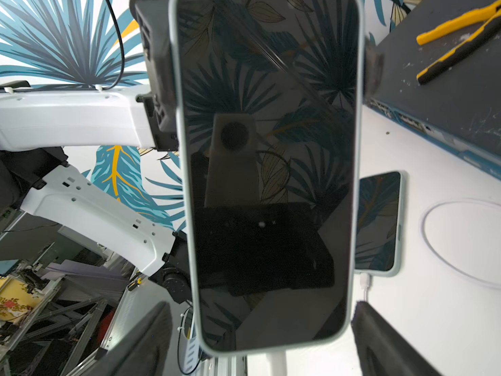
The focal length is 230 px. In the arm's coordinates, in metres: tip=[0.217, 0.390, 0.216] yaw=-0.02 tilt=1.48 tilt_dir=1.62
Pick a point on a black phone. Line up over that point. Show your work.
Black phone: pixel (378, 221)
Where the gripper would land: (283, 328)
Gap right in the image ≈ 0.047 m
Gap up in the image ≈ 0.186 m
Image right, in the arm's axes = (cos(yaw), sin(yaw)) = (cos(-0.02), sin(-0.02)) = (1.000, -0.020)
Image up, in the arm's axes = (-sin(yaw), cos(yaw)) = (0.020, 1.000)
Move = gap right × image right + gap up × image up = 0.047 × (1.000, -0.020) + 0.186 × (0.020, 1.000) = (0.051, 0.185) m
Target = tip + move = (0.217, 0.390) + (0.051, 0.185) = (0.268, 0.575) m
Distance to move = √(0.051² + 0.185²) = 0.192 m
Already lined up (within 0.02 m)? 0.192 ≥ 0.02, so no
